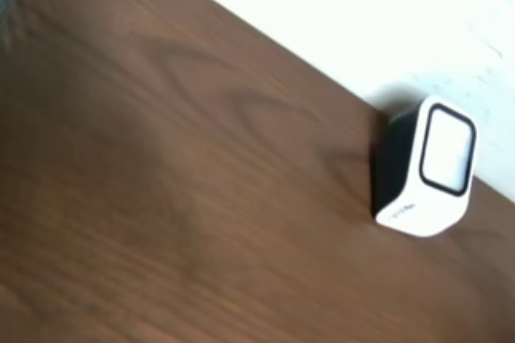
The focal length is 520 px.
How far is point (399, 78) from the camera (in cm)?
56.7
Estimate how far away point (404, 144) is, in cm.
52.2
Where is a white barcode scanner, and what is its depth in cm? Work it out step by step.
Pixel: (424, 161)
Edges: (414, 236), (431, 98)
Size in pixels = √((431 - 414)² + (236 - 98)²) = 139 px
Actual size ≈ 14.3 cm
Distance = focal length · actual size / size in pixels = 520 · 14.3 / 139 = 53.5 cm
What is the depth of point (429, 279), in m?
0.565
